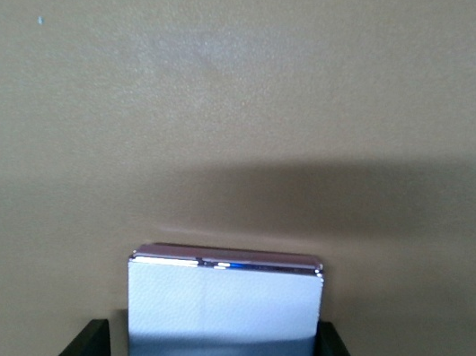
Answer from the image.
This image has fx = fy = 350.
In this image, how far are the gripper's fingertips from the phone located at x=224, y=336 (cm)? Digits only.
3.4
